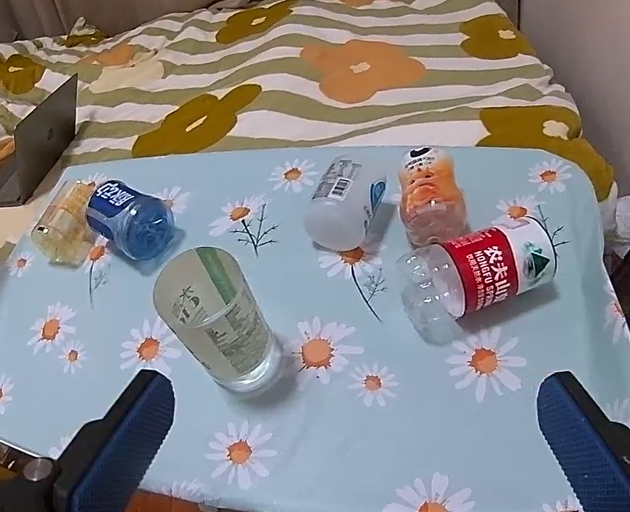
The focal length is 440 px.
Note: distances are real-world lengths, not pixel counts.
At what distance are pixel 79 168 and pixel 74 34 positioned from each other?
1431 millimetres

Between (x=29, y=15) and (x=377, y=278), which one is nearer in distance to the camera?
(x=377, y=278)

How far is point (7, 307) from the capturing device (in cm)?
42.3

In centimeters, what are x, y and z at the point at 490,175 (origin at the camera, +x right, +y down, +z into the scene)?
(19.4, -9.0, 44.9)

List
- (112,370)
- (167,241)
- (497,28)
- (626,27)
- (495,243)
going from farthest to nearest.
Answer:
(497,28) > (626,27) > (167,241) > (112,370) > (495,243)

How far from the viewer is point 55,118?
2.922ft

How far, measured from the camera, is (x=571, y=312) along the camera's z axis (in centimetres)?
33.4

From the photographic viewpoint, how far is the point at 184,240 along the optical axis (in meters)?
0.448

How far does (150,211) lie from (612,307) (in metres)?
0.423

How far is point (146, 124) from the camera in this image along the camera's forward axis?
0.969 meters

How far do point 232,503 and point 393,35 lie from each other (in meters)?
1.139

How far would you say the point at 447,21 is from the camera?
1082 mm

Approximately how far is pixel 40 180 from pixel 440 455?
41.03 inches

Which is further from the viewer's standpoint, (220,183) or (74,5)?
(74,5)

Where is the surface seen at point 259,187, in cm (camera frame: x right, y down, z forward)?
(-6.2, -7.6, 48.0)

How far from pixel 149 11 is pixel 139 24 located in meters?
0.102

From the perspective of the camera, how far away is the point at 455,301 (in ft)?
1.045

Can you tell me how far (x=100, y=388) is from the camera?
352mm

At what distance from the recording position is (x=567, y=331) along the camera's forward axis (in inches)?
12.77

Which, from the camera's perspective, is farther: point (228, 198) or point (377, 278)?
point (228, 198)

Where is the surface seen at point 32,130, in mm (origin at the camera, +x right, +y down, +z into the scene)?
(-640, -275, 795)

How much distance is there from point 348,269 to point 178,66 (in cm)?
101.4

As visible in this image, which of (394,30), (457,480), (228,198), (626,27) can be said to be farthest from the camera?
(394,30)
